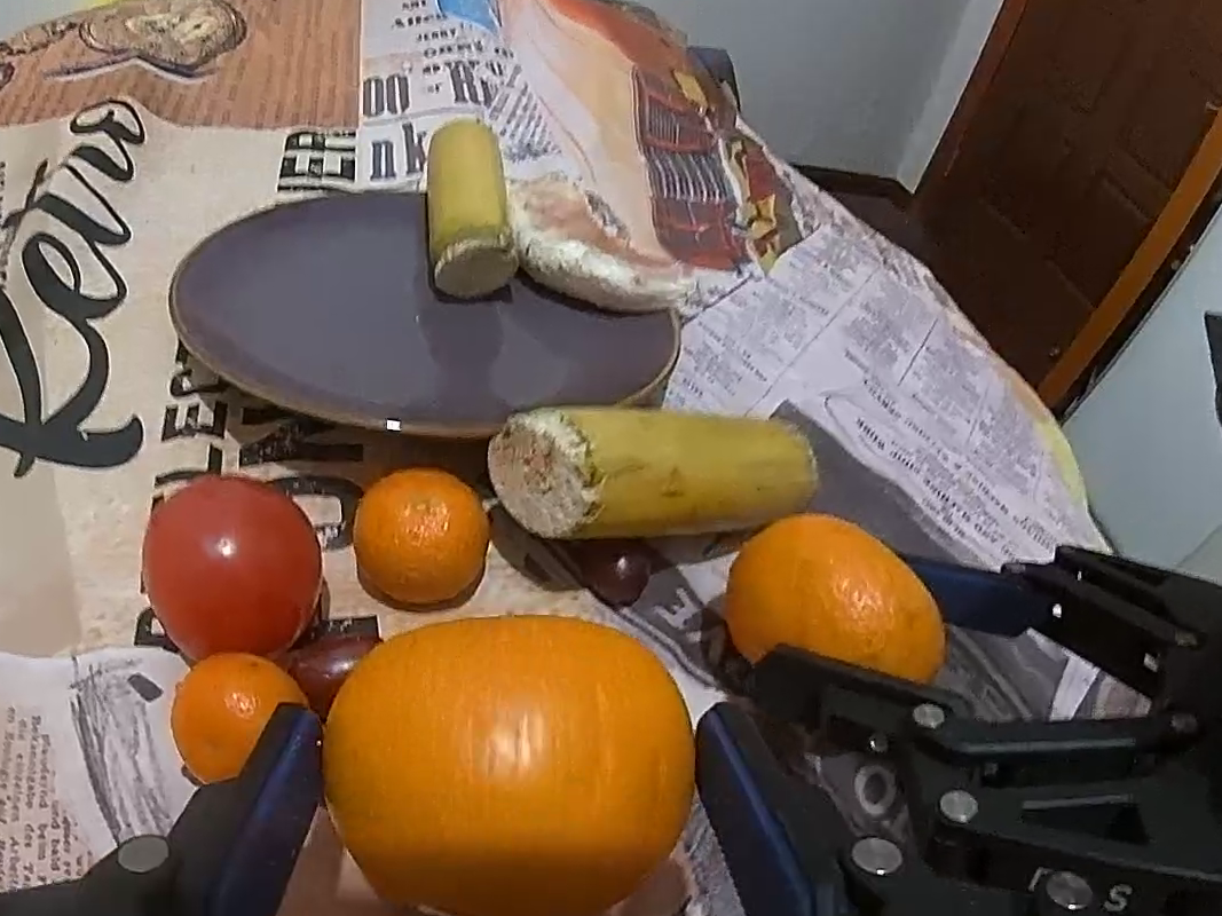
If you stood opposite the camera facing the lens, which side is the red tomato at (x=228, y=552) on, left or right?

right

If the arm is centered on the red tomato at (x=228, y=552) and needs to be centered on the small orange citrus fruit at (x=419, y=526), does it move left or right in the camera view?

right

